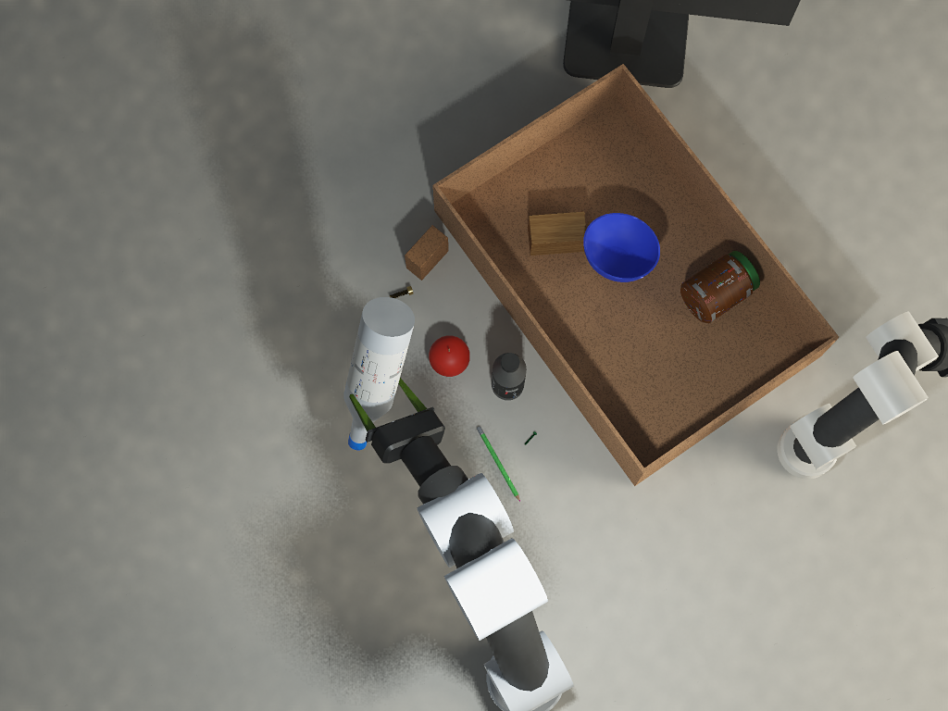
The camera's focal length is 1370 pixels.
The range from the camera to the block @ (556, 233) is 2.4 meters.
The Euclidean distance from the spot at (679, 170) to the bowl @ (621, 247) measures 0.2 meters.
The z-distance from the camera to the bowl @ (621, 247) is 2.4 meters.
The pencil @ (498, 463) appears at a camera distance of 2.3 meters.
The z-distance from the camera to the box @ (427, 253) is 2.3 meters.
The distance from the box @ (427, 253) to the block @ (556, 233) is 0.2 meters.
The camera sees the spot at (679, 170) at a depth of 2.4 meters.
